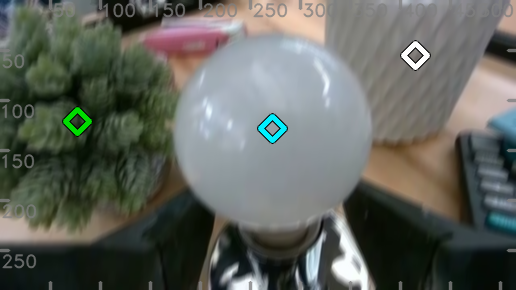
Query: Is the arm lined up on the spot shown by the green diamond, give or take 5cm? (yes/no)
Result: No.
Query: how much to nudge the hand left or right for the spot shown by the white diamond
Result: My estimate is 9cm to the right.
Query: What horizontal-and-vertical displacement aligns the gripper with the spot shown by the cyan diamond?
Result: Move 1cm to the left and 4cm up to align with the spot shown by the cyan diamond.
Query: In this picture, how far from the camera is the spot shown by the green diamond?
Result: I'd estimate 13cm.
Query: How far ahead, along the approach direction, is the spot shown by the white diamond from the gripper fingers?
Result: 8cm in the pointing direction.
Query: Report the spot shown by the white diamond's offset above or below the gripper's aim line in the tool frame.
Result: Approximately 5cm up.
